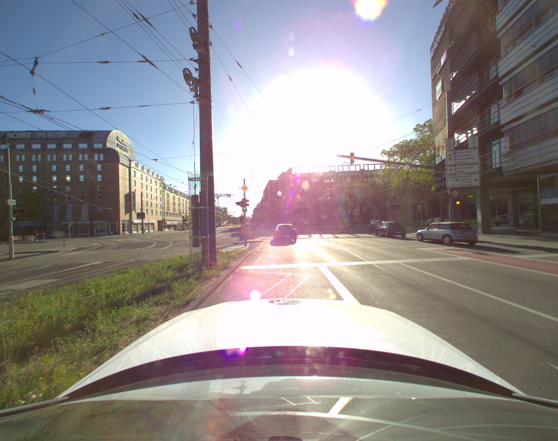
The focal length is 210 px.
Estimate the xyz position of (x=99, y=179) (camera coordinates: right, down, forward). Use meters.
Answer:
(-48.95, -10.47, 55.78)

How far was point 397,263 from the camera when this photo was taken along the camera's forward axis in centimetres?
733

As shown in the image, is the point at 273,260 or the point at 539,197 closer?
the point at 273,260

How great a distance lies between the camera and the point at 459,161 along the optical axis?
630 inches

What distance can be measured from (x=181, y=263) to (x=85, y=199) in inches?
2685

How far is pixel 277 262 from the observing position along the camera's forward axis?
7.89 metres

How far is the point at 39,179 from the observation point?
5472 centimetres

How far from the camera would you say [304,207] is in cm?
7180

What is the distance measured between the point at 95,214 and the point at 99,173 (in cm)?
1088

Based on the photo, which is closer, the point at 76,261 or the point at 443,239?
the point at 76,261

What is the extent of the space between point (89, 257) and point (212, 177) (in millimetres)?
10988

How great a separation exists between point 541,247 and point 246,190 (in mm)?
15899

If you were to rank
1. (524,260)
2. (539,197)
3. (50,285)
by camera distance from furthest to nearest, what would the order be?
(539,197), (524,260), (50,285)

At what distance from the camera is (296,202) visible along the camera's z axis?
2786 inches

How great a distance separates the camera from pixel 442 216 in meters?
27.6

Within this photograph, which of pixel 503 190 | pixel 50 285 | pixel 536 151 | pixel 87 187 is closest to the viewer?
pixel 50 285

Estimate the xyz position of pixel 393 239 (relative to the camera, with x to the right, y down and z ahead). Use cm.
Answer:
(915, 161, 1728)

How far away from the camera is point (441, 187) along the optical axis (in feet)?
76.2

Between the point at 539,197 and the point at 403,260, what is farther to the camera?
the point at 539,197

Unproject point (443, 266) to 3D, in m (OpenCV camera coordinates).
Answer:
(5.13, 1.50, 6.69)

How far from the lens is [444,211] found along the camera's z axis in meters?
27.4

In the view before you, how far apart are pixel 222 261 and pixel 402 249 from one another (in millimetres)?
9064

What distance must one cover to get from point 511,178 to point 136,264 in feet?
87.0
